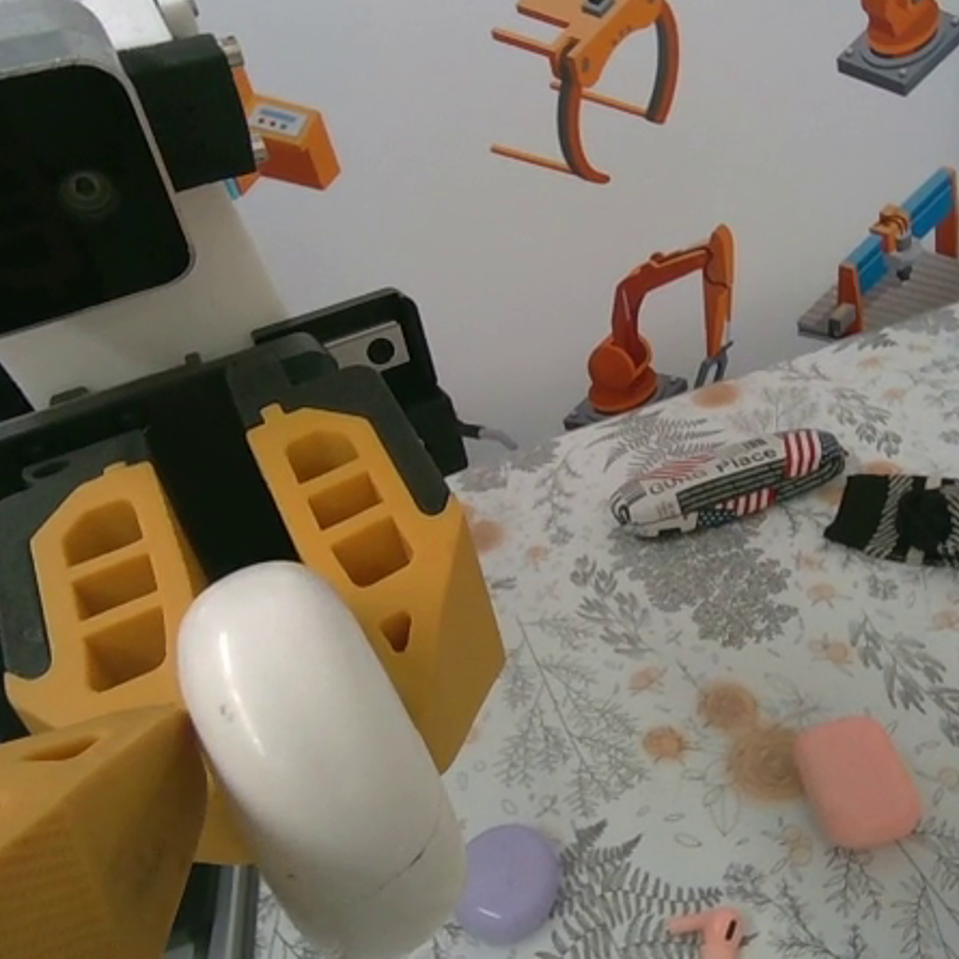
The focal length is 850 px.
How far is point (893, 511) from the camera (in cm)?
53.6
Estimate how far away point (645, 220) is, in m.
0.739
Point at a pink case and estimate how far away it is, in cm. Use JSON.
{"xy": [860, 791], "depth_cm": 36.5}
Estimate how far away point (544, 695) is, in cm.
47.8
